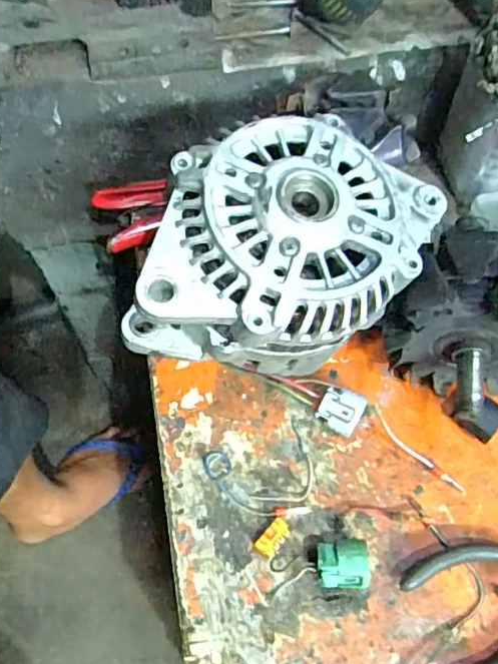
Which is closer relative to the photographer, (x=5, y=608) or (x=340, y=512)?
(x=340, y=512)

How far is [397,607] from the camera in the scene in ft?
1.107

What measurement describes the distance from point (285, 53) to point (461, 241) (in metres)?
0.230

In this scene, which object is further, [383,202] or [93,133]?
[93,133]

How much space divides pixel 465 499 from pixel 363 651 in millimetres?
112

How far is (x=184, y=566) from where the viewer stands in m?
0.344

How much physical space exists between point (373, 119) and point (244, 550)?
29.7 cm

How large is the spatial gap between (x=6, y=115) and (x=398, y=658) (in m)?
0.455

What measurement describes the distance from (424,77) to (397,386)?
255 mm

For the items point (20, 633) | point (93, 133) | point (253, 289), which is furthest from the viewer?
point (20, 633)

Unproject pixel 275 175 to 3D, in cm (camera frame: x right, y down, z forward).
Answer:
(1.2, -8.2, 31.6)

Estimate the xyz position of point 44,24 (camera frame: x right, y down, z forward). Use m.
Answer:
(-0.156, -0.231, 0.439)

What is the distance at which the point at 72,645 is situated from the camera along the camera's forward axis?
73.8cm

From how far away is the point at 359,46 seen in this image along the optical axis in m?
0.477

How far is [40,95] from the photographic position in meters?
0.442

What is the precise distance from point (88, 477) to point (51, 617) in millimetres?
192

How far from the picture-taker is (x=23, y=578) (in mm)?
773

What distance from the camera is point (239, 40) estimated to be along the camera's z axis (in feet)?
1.560

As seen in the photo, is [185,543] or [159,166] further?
[159,166]

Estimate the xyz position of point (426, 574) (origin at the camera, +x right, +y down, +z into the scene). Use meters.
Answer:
(0.100, 0.140, 0.336)

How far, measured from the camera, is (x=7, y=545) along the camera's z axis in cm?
78.7

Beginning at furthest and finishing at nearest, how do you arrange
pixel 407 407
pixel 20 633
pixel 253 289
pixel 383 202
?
pixel 20 633 > pixel 407 407 > pixel 383 202 > pixel 253 289

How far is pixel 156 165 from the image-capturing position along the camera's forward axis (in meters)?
0.498
